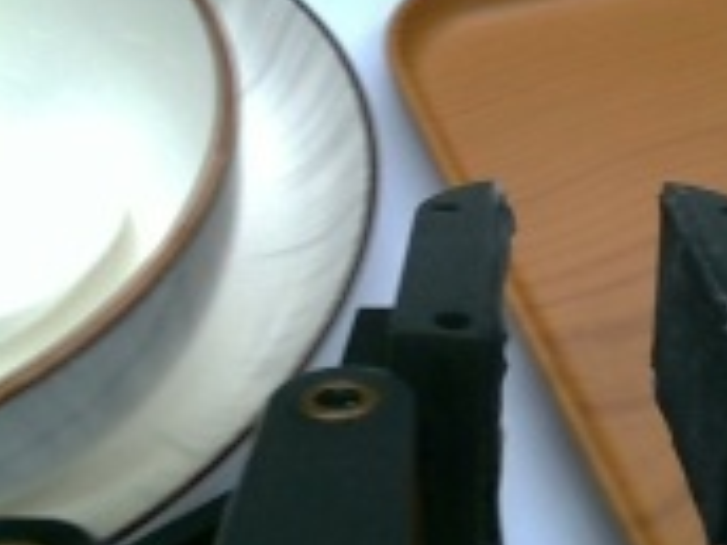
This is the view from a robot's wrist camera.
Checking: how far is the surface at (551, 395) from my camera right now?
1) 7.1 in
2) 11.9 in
1
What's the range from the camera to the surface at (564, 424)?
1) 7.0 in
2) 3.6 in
1
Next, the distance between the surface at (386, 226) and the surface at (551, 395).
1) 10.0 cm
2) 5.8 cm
2
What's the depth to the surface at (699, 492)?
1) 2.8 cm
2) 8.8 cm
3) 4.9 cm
2
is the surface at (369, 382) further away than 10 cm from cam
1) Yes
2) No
2
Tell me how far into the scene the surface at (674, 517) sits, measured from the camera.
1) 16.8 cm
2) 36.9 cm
1
